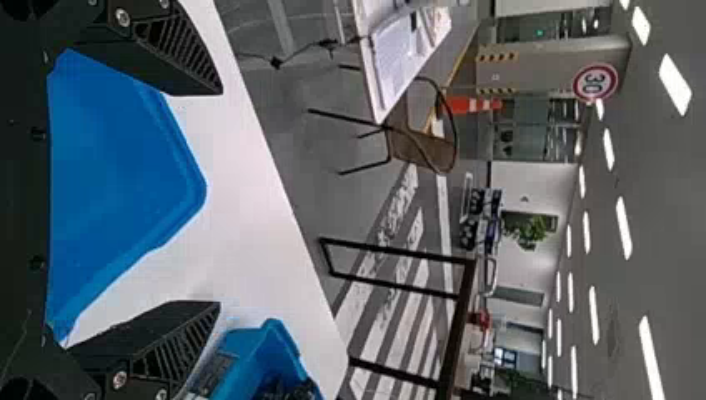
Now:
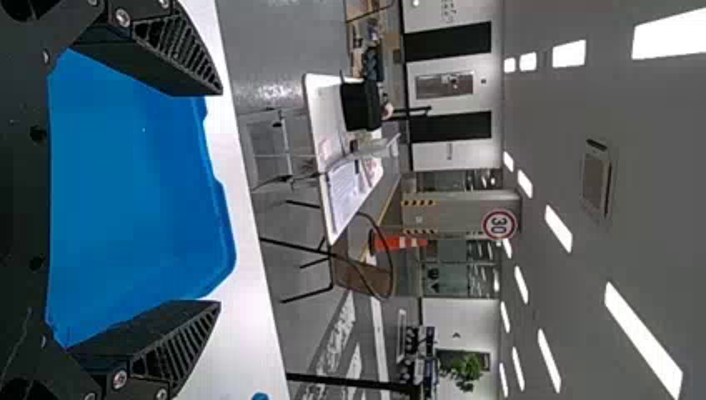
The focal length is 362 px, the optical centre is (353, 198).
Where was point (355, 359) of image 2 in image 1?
[417, 222]
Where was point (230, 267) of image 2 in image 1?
[200, 201]
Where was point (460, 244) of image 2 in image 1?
[542, 103]
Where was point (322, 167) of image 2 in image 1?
[363, 29]
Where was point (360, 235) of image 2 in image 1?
[425, 100]
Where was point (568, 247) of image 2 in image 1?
[682, 108]
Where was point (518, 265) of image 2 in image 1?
[608, 129]
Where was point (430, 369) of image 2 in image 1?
[493, 229]
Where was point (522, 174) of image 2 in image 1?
[638, 13]
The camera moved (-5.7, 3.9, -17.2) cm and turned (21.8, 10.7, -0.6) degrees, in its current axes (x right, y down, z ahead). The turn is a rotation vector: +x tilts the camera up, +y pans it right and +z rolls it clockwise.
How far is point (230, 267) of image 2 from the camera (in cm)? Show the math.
Match in image 1: (200, 201)
Lens distortion: small
With the camera's turn undone = (200, 201) rotated by (-21.8, -10.7, 0.6) degrees = (93, 353)
Parallax in x = 93 - 230 = -137 px
Pixels from centre = 93 - 353 = -260 px
Depth = (focal length * move right - pixels from centre * move ahead) / parallax = (362 * (-5.7) - (-260) * (-17.2)) / (-137) = (-2063.4 - 4472) / (-137) = -6535.4 / (-137) = 47.7 cm
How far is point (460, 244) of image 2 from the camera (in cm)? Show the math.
Match in image 1: (542, 103)
Lens distortion: small
With the camera's turn undone = (542, 103) rotated by (-21.8, -10.7, 0.6) degrees = (459, 247)
Parallax in y = 247 - 244 = 3 px, too small to triangulate
Depth ≈ 1040.7 cm
